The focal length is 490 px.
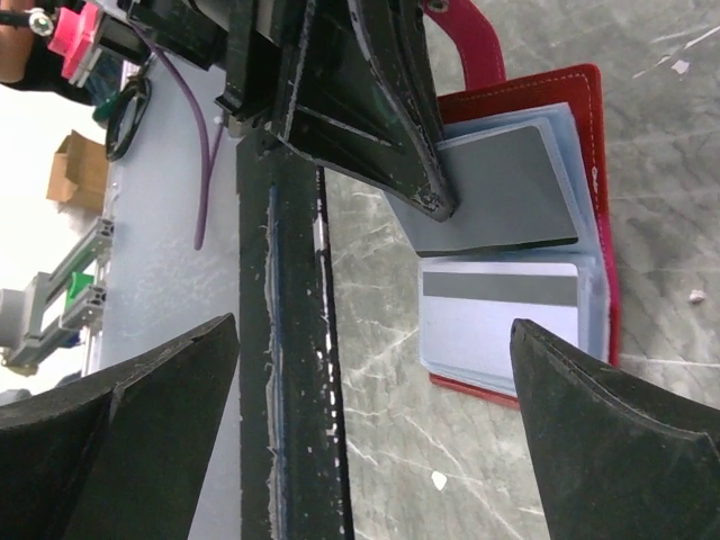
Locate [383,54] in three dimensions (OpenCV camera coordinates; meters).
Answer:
(0.009, -0.078, 0.176)

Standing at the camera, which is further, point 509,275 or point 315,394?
point 315,394

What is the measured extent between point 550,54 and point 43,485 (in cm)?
30.2

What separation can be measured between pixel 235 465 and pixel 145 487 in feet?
1.11

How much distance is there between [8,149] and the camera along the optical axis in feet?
8.47

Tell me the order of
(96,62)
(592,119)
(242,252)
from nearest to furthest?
(592,119) < (242,252) < (96,62)

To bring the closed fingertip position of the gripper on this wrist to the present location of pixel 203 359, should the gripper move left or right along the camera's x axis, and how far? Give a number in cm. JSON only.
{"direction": "left", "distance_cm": 4.3}

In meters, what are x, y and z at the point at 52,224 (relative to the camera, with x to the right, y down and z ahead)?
(-1.548, -0.230, 2.543)

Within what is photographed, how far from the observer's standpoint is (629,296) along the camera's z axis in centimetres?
21.6

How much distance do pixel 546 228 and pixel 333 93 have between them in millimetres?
105

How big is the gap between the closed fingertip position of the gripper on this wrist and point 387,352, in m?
0.17

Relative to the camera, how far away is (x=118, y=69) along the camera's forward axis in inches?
54.48

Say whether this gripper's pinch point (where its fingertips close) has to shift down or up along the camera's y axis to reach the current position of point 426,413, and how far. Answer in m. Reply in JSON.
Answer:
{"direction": "down", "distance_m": 0.066}

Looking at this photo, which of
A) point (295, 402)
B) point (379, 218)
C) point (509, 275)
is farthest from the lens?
point (295, 402)

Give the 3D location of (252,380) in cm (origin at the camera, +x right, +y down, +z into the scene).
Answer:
(-8.9, 9.3, 41.6)

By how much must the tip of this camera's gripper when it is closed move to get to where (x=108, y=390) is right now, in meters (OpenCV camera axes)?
(-0.049, 0.004, -0.059)

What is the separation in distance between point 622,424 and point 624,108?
0.707 feet

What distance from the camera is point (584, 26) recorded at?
265 millimetres

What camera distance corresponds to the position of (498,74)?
8.02 inches

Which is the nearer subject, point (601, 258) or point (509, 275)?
point (601, 258)

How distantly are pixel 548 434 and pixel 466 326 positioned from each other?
13.0cm

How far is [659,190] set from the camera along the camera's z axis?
21.7 centimetres

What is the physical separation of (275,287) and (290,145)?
22.4 cm

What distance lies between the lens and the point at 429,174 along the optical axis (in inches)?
8.04

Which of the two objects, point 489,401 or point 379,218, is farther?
point 379,218

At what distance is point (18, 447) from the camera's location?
0.214 feet

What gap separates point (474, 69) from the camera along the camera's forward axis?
8.15 inches
